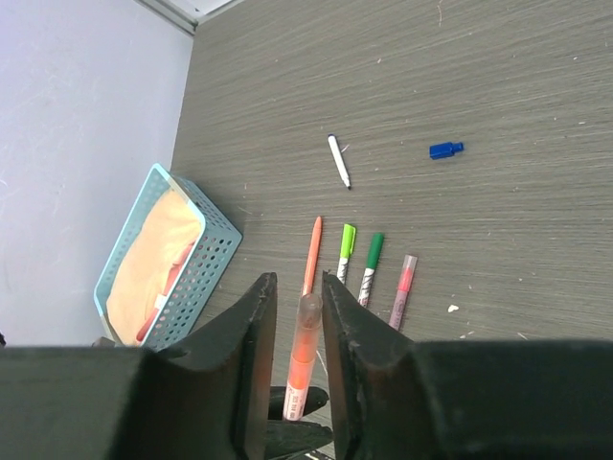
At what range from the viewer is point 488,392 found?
0.103 feet

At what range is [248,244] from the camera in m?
0.580

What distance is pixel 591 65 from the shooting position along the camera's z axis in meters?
0.334

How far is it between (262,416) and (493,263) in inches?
12.56

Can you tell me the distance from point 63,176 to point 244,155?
34.2 centimetres

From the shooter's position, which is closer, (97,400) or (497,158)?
(97,400)

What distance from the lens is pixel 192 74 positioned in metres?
0.781

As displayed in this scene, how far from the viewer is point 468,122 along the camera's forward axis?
15.58 inches

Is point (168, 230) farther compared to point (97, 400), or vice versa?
point (168, 230)

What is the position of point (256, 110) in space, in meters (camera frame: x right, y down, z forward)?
(-0.075, -0.206, 0.626)

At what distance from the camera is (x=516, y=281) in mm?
343

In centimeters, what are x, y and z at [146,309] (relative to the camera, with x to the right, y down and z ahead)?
(-24.2, 11.6, 58.4)

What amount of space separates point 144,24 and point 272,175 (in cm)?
48.5

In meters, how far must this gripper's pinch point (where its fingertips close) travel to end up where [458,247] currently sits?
0.283

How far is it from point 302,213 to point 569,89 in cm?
32.2

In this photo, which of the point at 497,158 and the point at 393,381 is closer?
the point at 393,381

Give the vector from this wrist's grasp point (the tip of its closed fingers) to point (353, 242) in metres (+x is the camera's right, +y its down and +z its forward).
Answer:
(0.066, -0.007, 0.311)

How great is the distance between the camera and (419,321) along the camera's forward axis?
394mm

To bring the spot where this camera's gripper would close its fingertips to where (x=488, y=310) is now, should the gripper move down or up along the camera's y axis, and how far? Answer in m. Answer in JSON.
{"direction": "down", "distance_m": 0.054}

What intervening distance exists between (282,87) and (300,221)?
0.750 feet

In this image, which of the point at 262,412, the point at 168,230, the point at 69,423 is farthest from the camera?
the point at 168,230

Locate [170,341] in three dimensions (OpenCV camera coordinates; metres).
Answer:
(-0.214, 0.176, 0.616)

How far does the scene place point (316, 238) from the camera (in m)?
0.490

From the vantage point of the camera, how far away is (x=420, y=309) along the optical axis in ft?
1.297

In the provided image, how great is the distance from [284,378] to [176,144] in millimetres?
522

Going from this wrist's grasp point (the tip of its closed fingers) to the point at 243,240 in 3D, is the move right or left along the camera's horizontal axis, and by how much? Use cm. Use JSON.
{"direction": "left", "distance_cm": 8.8}

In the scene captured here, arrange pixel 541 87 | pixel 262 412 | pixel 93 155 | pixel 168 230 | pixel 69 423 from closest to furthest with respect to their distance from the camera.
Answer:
pixel 69 423
pixel 262 412
pixel 541 87
pixel 168 230
pixel 93 155
